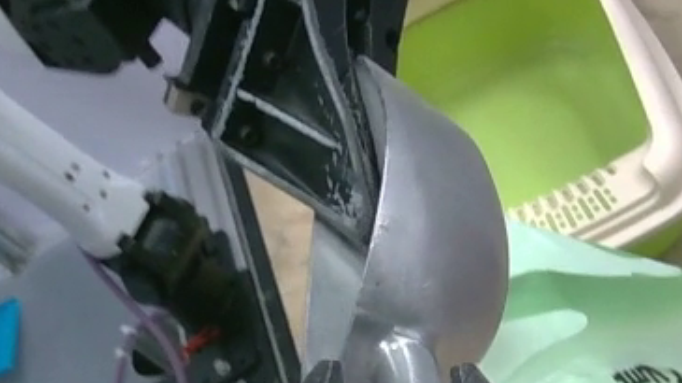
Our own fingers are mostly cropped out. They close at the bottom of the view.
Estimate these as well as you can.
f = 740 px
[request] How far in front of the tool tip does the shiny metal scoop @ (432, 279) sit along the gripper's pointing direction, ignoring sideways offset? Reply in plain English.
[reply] Roughly 2.1 cm.
